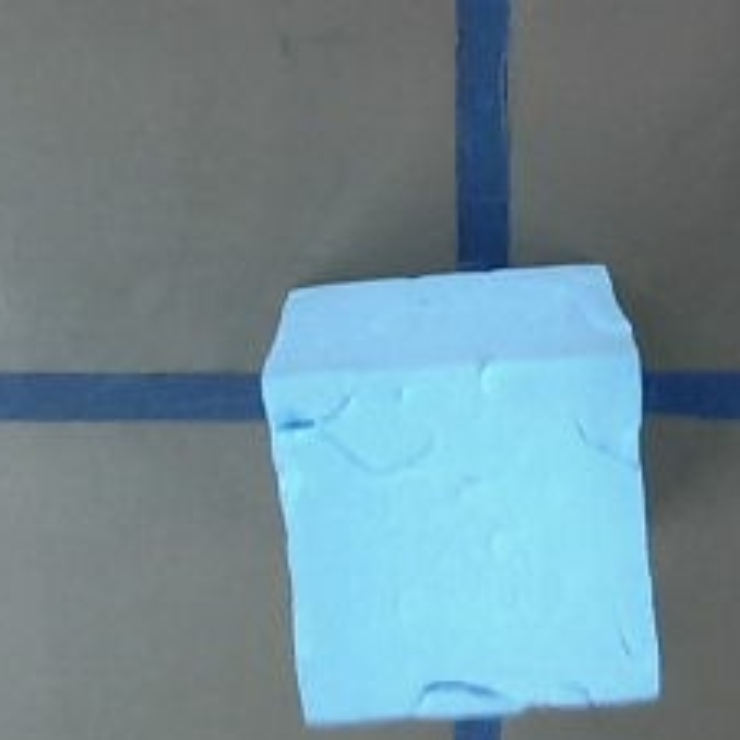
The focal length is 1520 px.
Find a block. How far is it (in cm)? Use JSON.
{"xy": [450, 414], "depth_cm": 23.7}
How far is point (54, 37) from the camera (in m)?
0.277
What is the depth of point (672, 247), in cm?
28.9
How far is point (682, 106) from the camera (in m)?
0.281
